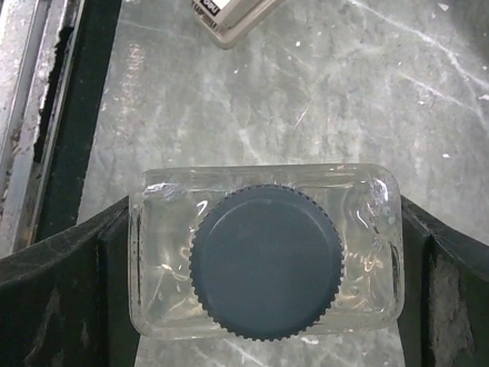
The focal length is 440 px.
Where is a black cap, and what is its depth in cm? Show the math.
Pixel: (267, 250)
Opposite edges: (266, 185), (266, 339)
Apparent span = 339 - 185 = 154 px
Real span: about 3.3 cm
Depth = focal length * real span / apparent span = 440 * 3.3 / 154 = 9.4 cm
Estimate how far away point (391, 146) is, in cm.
28.4
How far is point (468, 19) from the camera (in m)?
0.294
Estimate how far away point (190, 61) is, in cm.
28.2
